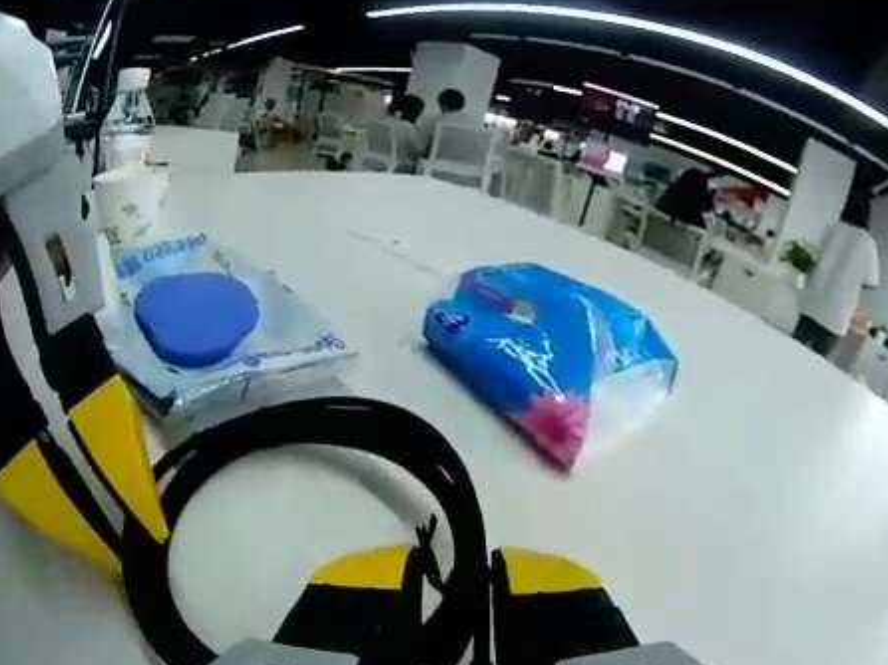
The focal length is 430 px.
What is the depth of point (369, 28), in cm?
384.3
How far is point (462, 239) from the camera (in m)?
0.562
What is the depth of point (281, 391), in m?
0.211
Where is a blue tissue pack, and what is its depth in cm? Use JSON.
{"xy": [572, 363], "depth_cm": 21.0}
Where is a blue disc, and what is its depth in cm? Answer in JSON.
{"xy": [196, 315], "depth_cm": 21.9}
